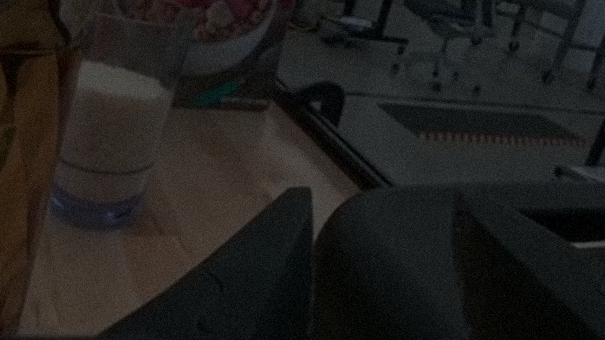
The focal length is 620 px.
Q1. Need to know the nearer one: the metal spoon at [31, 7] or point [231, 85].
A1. metal spoon at [31, 7]

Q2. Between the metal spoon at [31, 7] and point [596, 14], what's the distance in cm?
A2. 569.0

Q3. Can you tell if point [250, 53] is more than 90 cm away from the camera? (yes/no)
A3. no

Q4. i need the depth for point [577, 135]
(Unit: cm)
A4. 450.1

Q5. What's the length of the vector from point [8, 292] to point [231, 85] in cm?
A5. 39.7

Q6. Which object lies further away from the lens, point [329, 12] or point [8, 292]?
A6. point [329, 12]

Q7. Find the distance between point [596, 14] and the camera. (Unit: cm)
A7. 512.6

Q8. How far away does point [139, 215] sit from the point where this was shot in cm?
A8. 44.3

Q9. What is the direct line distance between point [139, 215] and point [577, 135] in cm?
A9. 460.3

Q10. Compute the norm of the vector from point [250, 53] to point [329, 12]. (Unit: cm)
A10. 498.1

